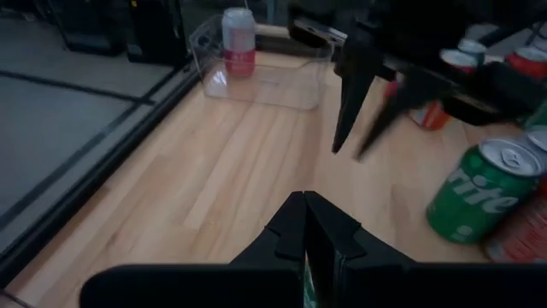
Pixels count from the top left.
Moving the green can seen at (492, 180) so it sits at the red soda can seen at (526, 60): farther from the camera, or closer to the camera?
farther
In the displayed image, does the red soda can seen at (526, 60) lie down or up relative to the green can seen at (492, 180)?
up
